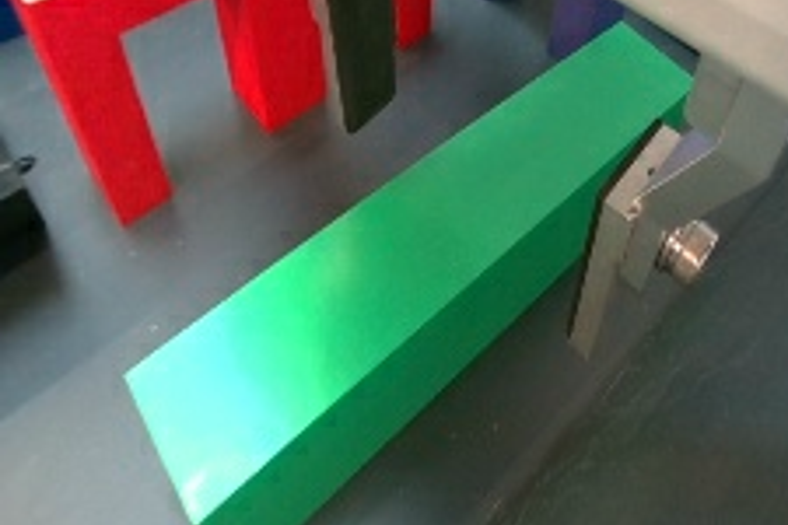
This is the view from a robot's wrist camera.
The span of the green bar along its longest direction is 198 mm.
